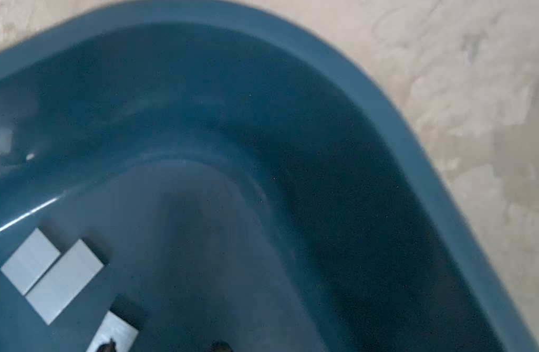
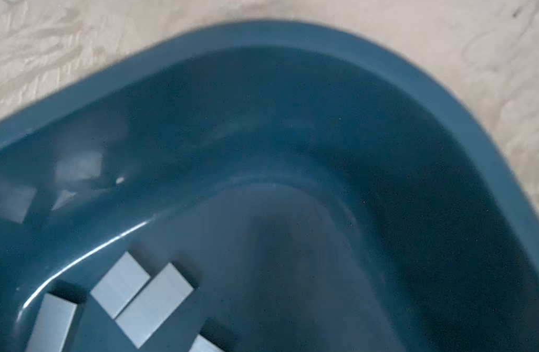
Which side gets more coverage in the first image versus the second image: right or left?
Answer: Right
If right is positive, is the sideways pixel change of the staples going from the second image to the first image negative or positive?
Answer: Negative
